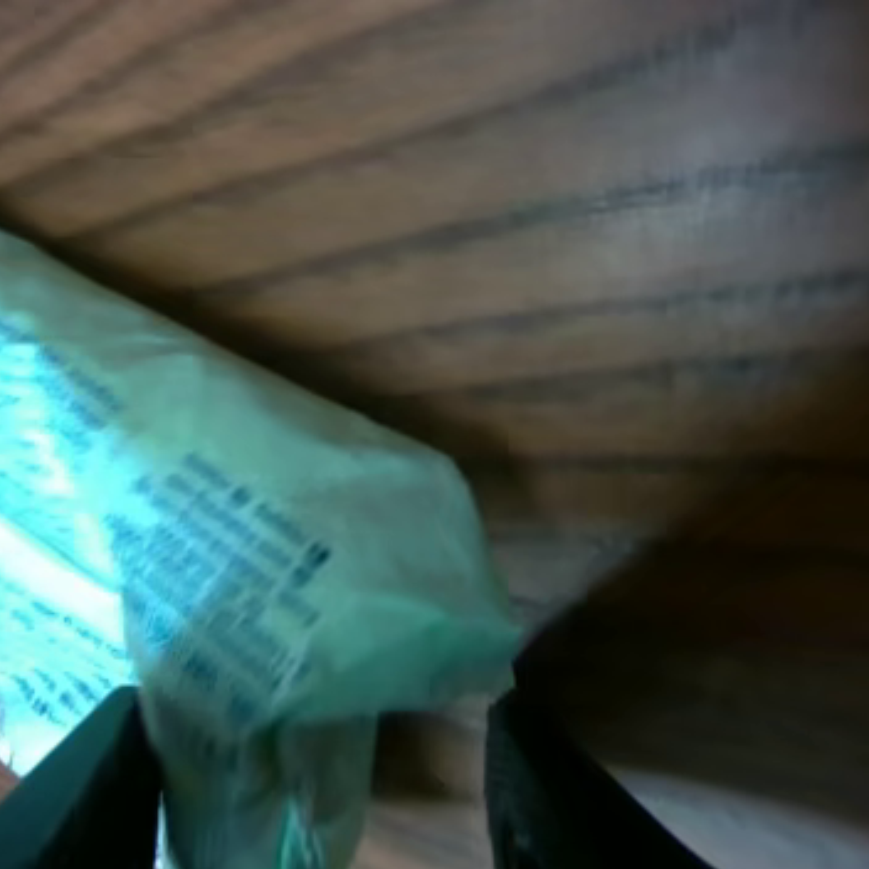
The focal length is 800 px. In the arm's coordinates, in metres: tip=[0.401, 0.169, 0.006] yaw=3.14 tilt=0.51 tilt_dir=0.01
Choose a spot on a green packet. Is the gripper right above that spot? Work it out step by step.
Green packet: pixel (139, 519)
Going straight down, the gripper lands at: (342, 735)
Error right in the picture ≈ -0.019 m
Error up in the picture ≈ 0.029 m
Picture right, in the arm's axes = (cos(yaw), sin(yaw)) = (cos(3.14), sin(3.14)) = (-1.000, 0.002)
Picture up, in the arm's axes = (-sin(yaw), cos(yaw)) = (-0.002, -1.000)
Move = error right × picture right + error up × picture up = -0.019 × (-1.000, 0.002) + 0.029 × (-0.002, -1.000) = (0.019, -0.029) m
New position = tip + move = (0.401, 0.169) + (0.019, -0.029) = (0.420, 0.140) m
Length of the move = √(0.019² + (-0.029)²) = 0.035 m
Lined up (within 0.02 m)? 0.035 ≥ 0.02, so no
